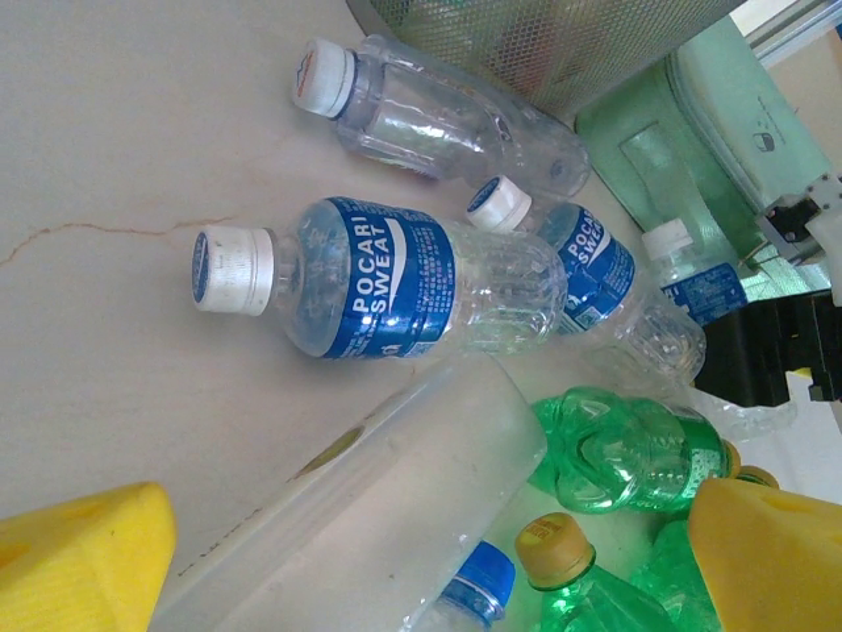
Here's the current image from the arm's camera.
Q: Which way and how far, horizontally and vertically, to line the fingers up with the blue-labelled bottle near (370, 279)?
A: 20 mm to the left and 6 mm up to line up with the blue-labelled bottle near (370, 279).
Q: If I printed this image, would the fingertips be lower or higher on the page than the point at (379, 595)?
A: In the image, the fingertips appear higher than the point at (379, 595).
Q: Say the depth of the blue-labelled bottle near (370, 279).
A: Somewhere near 178 mm.
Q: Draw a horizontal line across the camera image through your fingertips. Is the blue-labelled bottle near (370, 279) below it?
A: No.
